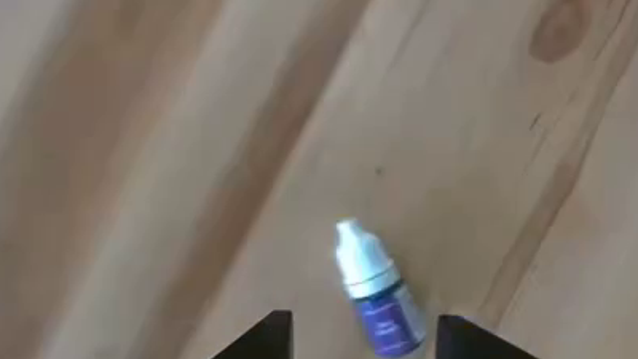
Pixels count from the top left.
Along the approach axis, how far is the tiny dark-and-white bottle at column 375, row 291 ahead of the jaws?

About 6.5 cm.

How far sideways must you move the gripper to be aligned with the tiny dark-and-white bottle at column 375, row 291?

Roughly 0.6 cm to the right for the tiny dark-and-white bottle at column 375, row 291.

